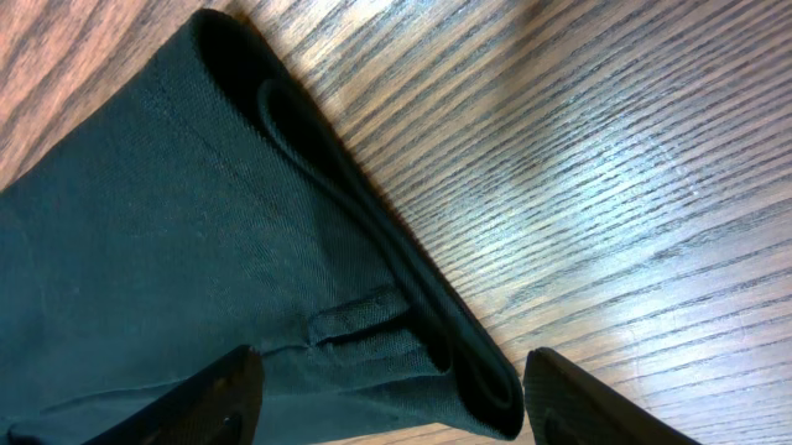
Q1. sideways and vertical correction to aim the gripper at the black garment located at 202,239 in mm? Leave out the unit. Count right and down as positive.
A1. (-65, -9)

